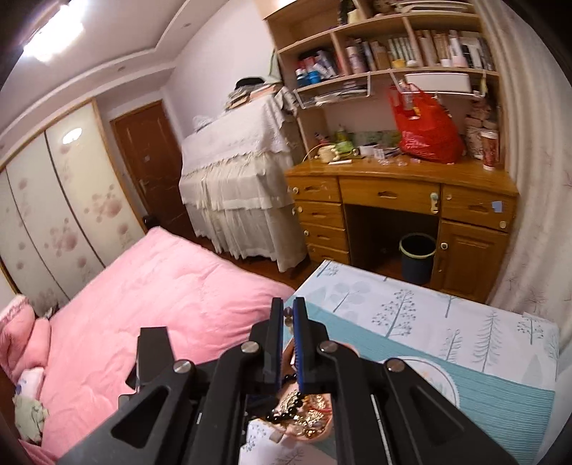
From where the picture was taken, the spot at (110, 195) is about 1.9 meters away.
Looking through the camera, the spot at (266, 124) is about 1.2 meters away.
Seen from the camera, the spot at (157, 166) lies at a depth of 2.7 meters.
